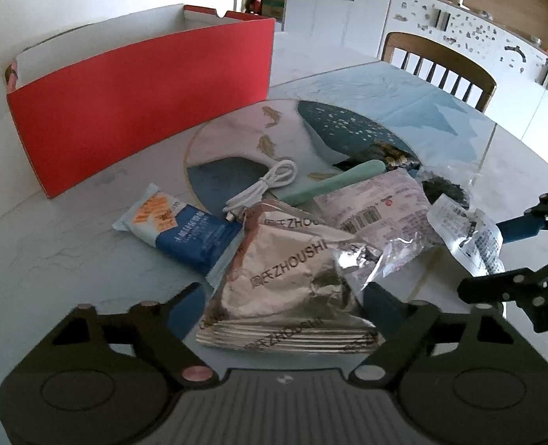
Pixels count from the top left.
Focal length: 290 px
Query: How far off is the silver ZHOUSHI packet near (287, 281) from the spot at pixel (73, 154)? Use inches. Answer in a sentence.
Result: Going straight from the spot at pixel (73, 154) to the silver ZHOUSHI packet near (287, 281) covers 8.2 in.
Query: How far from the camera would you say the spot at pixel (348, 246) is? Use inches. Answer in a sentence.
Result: The depth of the spot at pixel (348, 246) is 6.1 in.
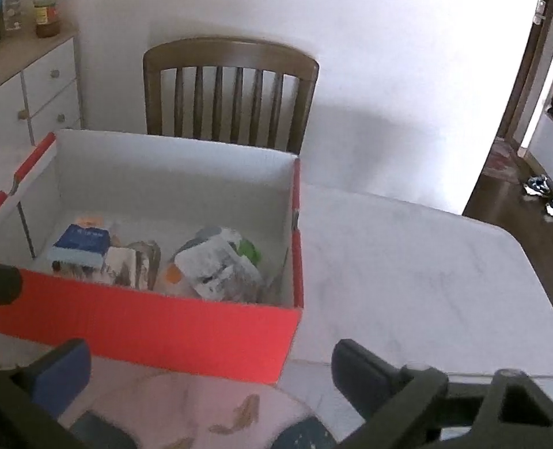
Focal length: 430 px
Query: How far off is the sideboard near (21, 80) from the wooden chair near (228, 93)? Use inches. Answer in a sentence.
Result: Going straight from the wooden chair near (228, 93) to the sideboard near (21, 80) covers 21.8 in.
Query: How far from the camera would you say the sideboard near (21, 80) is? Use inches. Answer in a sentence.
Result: The depth of the sideboard near (21, 80) is 32.2 in.
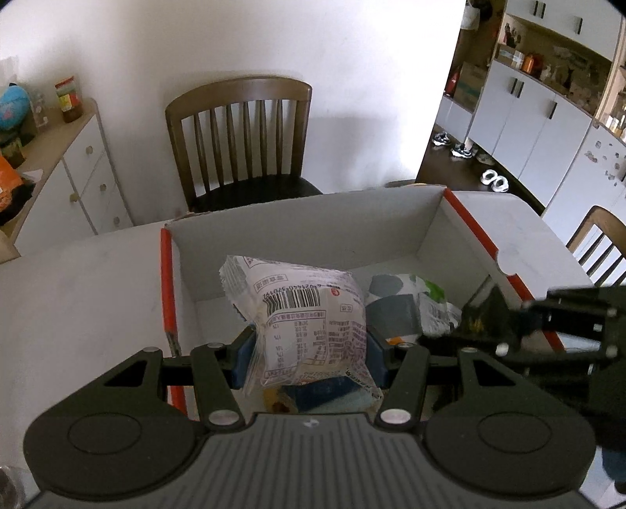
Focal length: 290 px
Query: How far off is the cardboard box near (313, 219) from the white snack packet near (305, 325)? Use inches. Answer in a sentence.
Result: Going straight from the white snack packet near (305, 325) to the cardboard box near (313, 219) covers 5.9 in.
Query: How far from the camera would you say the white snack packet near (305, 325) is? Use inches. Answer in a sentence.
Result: The depth of the white snack packet near (305, 325) is 4.8 in.
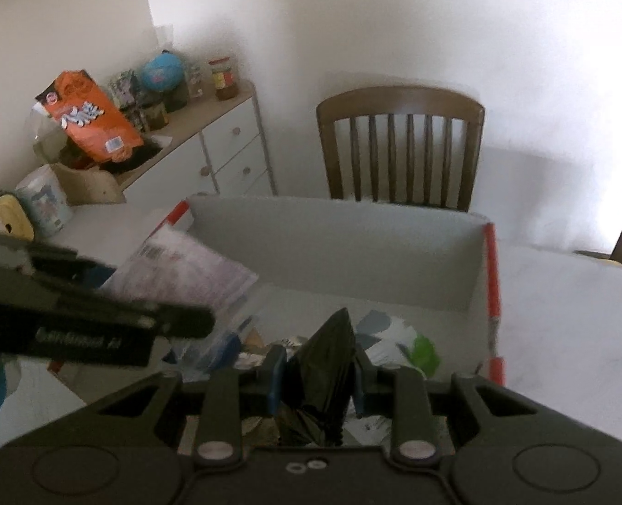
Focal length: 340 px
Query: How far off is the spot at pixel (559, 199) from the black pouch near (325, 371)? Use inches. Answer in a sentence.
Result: Going straight from the black pouch near (325, 371) to the spot at pixel (559, 199) covers 44.6 in.
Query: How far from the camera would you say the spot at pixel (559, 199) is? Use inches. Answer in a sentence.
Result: The depth of the spot at pixel (559, 199) is 34.9 in.
